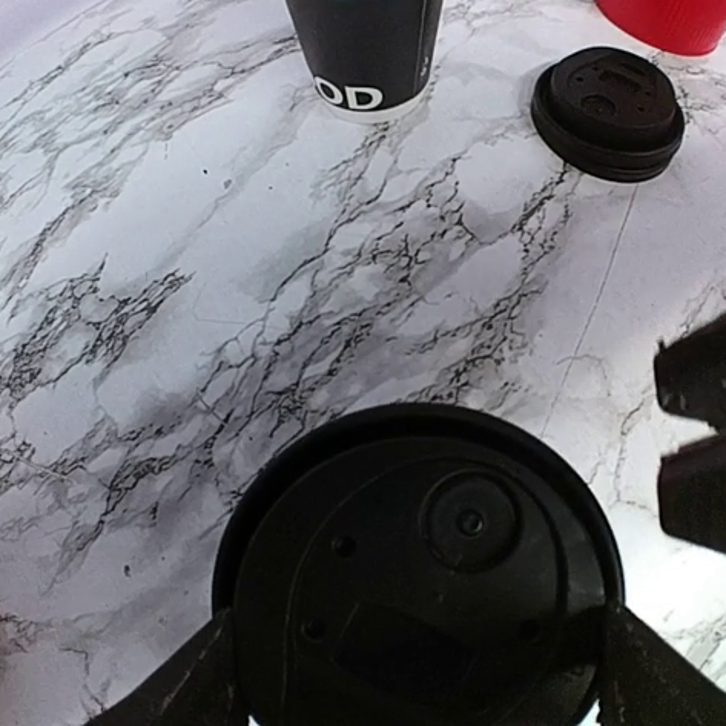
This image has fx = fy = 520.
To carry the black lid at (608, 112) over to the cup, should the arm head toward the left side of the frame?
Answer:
yes
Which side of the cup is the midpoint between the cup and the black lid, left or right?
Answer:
right
